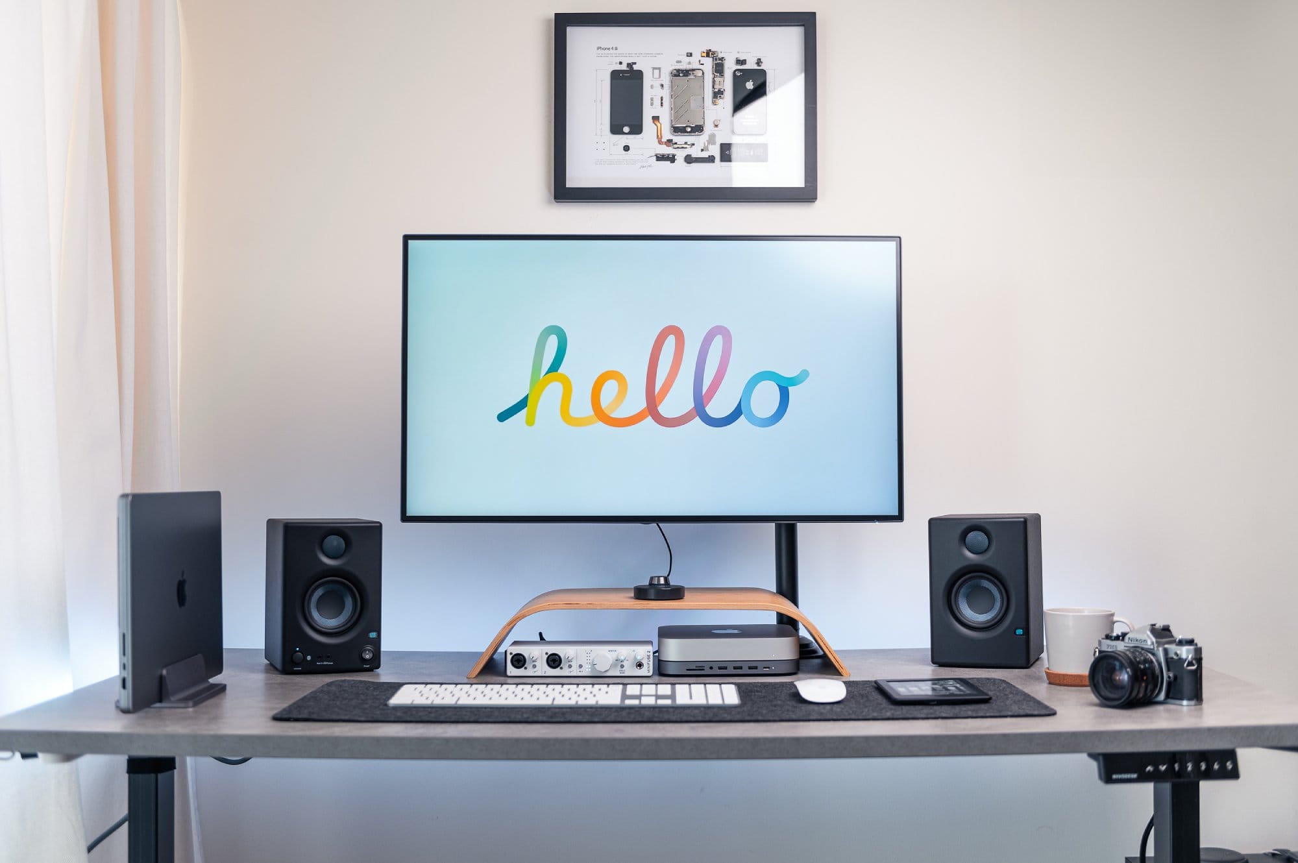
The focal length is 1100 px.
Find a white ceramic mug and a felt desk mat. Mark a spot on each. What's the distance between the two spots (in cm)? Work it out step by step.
White ceramic mug: pixel (1076, 637), depth ≈ 142.8 cm
Felt desk mat: pixel (747, 703), depth ≈ 130.3 cm
Offset in the image plane ≈ 44.1 cm
Depth offset = 142.8 - 130.3 = 12.5 cm
Total distance = √(offset in the image plane² + depth offset²) = √(44.1² + 12.5²) = 45.8 cm
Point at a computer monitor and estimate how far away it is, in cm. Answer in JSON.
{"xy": [650, 380], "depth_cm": 158.3}
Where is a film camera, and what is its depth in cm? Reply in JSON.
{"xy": [1147, 668], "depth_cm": 129.0}
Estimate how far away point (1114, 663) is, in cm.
129.7
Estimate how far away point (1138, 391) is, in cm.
183.0
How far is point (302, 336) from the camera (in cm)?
184.7
